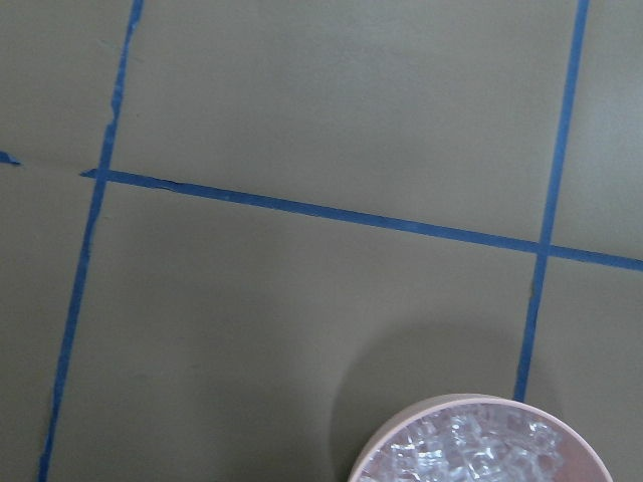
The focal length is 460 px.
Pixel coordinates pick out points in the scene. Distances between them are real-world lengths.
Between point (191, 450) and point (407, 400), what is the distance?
0.197 metres

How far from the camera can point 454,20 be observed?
0.427 metres

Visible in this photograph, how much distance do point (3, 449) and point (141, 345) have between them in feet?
0.497

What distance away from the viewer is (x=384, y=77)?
16.70 inches

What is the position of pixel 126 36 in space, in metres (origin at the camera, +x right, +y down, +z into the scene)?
(-0.179, -0.184, 0.421)

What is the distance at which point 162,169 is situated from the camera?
1.372 ft

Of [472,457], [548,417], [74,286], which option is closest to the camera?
[548,417]

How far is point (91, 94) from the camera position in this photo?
1.375 feet

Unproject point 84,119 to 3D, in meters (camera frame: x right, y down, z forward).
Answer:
(-0.214, -0.108, 0.418)

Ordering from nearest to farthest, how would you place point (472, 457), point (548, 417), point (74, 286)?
point (548, 417)
point (472, 457)
point (74, 286)

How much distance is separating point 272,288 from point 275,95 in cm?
17.5

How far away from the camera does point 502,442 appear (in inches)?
14.10

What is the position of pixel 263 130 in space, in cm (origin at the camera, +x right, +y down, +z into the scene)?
(-5.3, -9.9, 42.1)

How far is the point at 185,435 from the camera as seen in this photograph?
0.411 metres

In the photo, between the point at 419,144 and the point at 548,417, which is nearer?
the point at 548,417

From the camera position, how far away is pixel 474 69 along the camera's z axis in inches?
16.76

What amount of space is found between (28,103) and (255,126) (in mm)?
206

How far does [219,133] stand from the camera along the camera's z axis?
16.54 inches

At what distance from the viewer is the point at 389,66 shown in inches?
16.72

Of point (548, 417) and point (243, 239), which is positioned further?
point (243, 239)

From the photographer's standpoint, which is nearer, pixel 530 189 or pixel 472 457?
pixel 472 457

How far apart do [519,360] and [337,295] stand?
0.175 metres

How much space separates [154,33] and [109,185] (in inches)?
5.67
